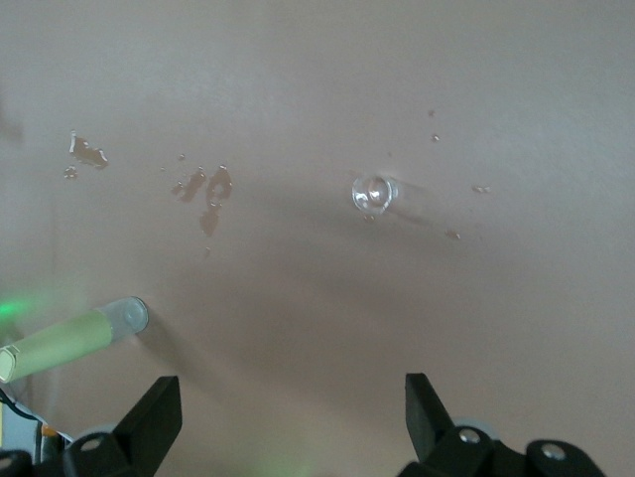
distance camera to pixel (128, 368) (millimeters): 799
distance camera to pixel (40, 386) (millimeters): 932
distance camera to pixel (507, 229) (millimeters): 486
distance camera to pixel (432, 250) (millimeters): 526
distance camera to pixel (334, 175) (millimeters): 563
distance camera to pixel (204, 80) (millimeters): 625
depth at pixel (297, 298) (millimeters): 618
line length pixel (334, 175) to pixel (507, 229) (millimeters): 244
